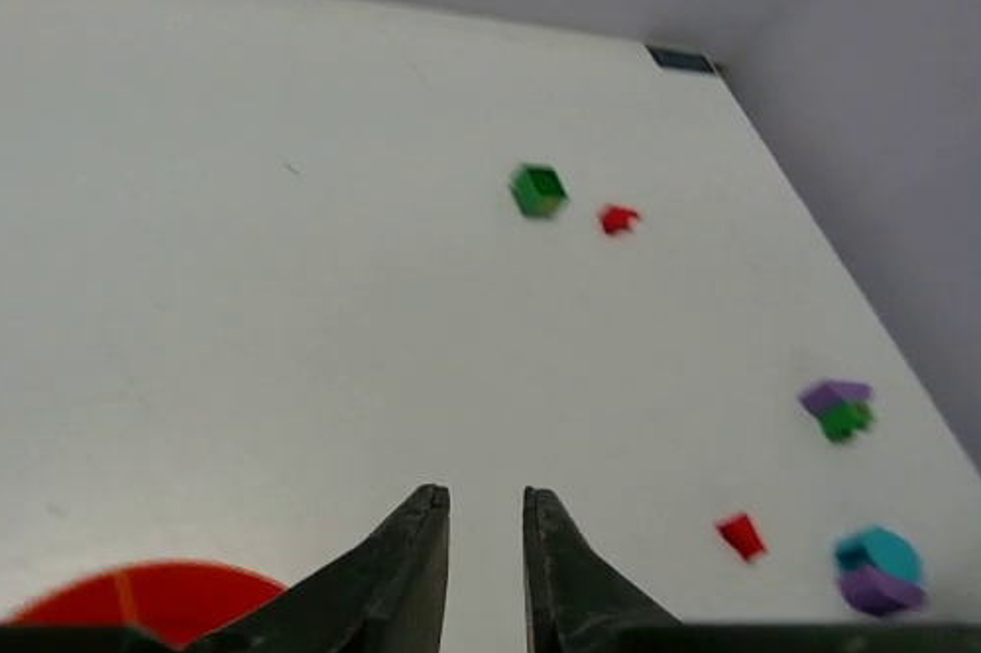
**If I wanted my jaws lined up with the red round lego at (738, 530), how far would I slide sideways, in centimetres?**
16.1 centimetres right

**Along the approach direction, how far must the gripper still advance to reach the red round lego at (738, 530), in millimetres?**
198 millimetres

